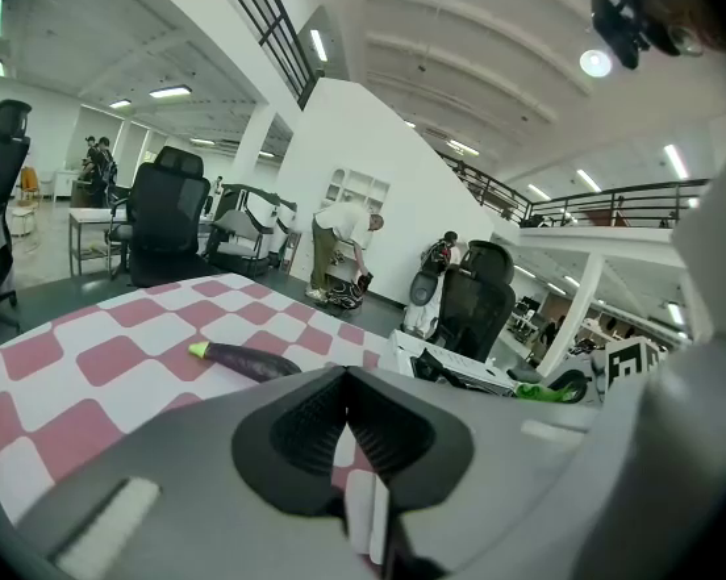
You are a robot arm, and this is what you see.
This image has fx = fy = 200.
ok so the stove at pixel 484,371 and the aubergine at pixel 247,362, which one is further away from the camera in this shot The stove is farther.
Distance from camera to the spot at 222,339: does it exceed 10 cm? Yes
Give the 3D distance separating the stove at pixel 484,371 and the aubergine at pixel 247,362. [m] The distance is about 0.399 m.
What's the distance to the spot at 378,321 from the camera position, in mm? Maybe 2657 mm.
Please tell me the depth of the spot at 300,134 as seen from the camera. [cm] Roughly 280.5 cm from the viewpoint.
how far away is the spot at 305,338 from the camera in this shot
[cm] Looks like 37.5 cm.
